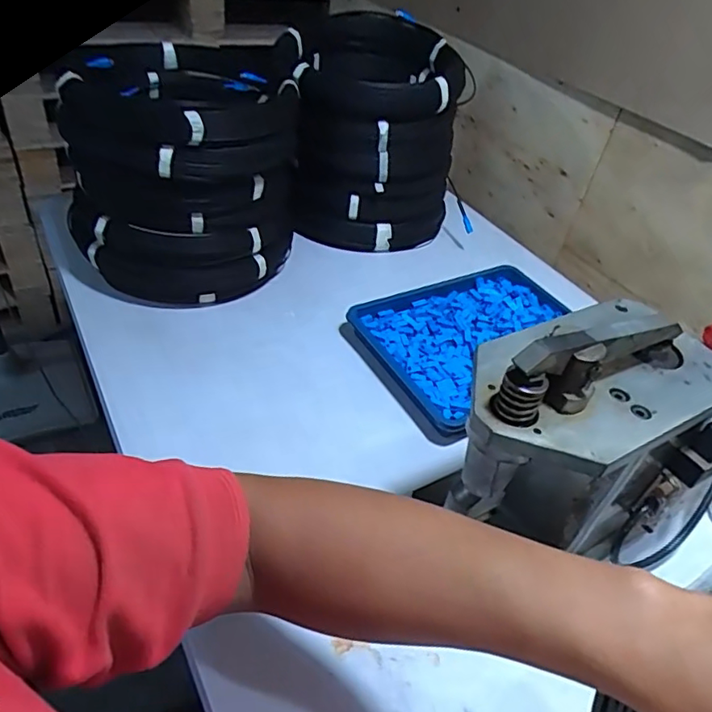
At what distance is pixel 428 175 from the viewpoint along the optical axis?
876 millimetres

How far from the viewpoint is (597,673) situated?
0.251 metres

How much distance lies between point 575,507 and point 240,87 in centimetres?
66.7

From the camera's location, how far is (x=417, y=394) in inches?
26.70

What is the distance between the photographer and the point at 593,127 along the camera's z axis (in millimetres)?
944

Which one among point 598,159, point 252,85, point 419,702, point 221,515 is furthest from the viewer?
point 598,159

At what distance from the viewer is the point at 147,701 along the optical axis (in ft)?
1.844

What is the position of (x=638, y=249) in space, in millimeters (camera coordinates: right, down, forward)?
(475, -178, 946)

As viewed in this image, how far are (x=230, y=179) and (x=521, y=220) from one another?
0.666 m

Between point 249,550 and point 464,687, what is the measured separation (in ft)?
0.841

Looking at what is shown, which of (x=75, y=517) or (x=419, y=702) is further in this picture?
(x=419, y=702)

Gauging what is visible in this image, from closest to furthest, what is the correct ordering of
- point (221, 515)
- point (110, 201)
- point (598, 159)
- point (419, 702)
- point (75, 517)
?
1. point (75, 517)
2. point (221, 515)
3. point (419, 702)
4. point (110, 201)
5. point (598, 159)

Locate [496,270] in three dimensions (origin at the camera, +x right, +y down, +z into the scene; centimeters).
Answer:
(22.1, -13.5, 88.2)

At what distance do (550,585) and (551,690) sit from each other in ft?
0.880

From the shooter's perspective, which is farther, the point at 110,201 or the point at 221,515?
the point at 110,201

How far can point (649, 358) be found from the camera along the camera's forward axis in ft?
1.542

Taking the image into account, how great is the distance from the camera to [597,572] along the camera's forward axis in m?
0.275

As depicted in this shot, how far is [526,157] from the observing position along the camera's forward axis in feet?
3.635

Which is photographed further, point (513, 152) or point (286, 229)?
point (513, 152)

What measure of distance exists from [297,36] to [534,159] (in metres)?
0.500

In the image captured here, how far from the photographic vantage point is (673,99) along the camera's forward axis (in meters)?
1.156

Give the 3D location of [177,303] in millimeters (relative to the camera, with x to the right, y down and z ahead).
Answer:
(-239, -71, 753)

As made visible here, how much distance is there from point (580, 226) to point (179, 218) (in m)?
0.718
